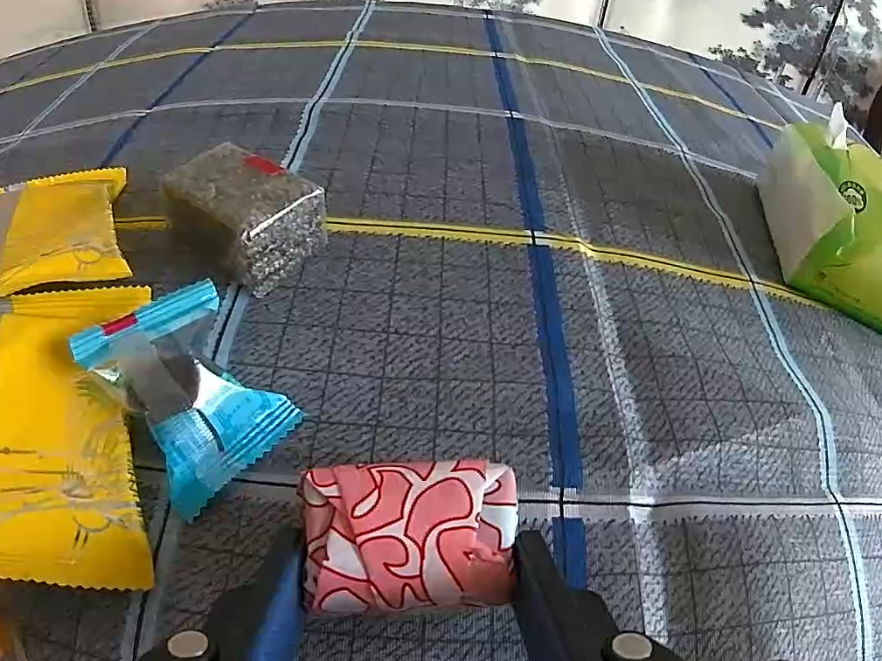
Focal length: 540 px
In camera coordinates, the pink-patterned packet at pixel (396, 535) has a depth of 11 cm.
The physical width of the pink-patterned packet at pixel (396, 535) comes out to 4 cm.
